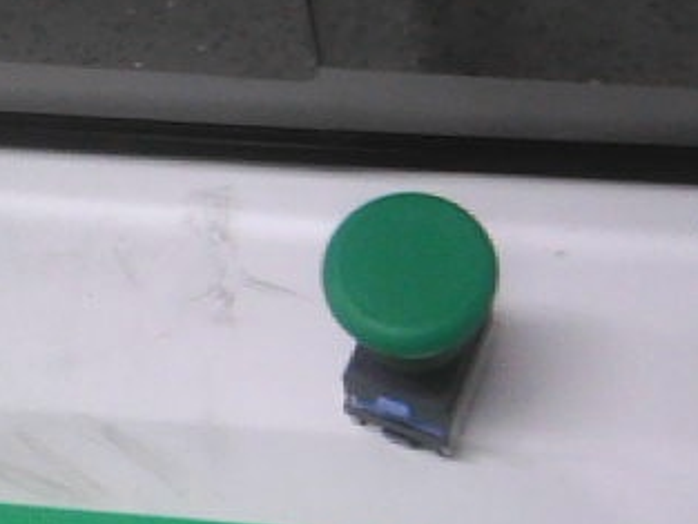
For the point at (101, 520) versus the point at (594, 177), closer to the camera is the point at (101, 520).
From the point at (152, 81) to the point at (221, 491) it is 4.5 inches.
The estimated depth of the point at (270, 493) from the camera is 11.1 inches.
